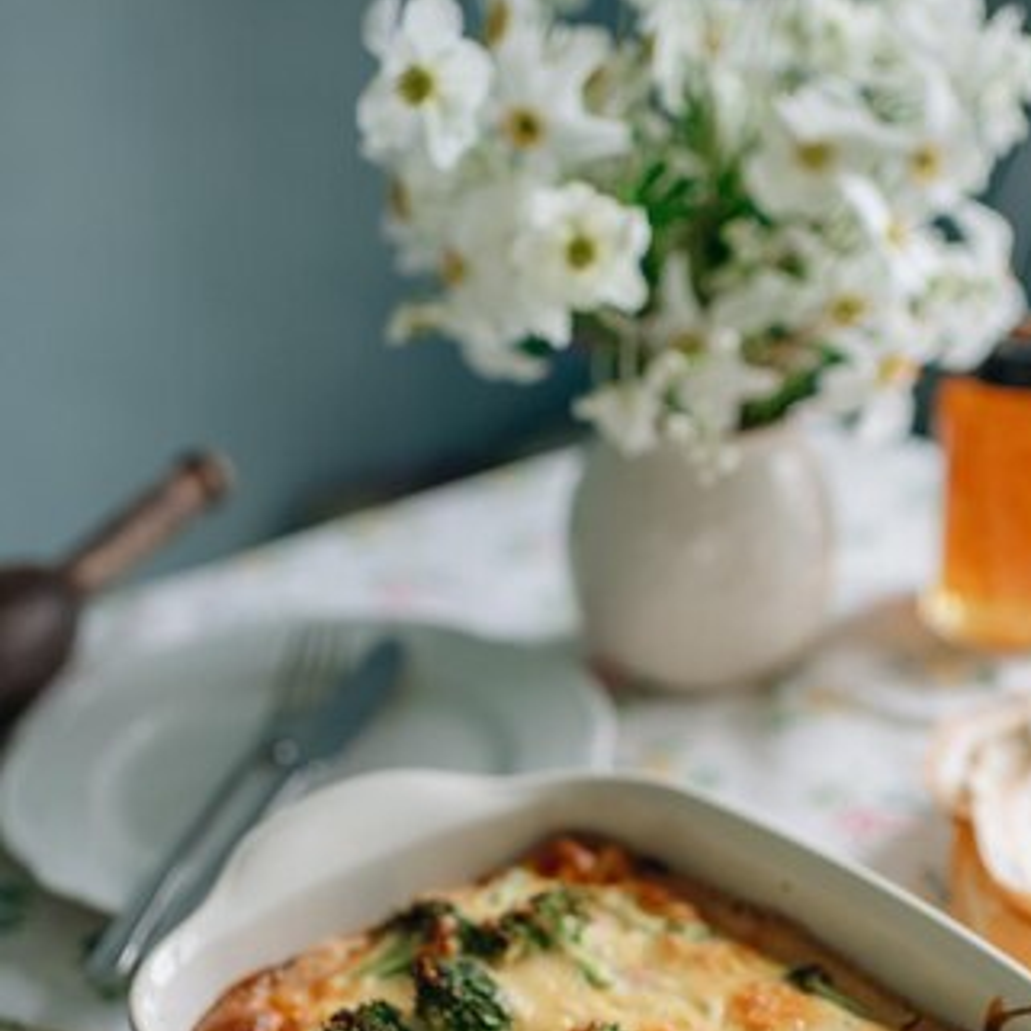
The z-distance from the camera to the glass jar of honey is 102.9 cm.
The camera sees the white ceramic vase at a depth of 101.8 cm.
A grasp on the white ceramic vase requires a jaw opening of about 9.0 cm.
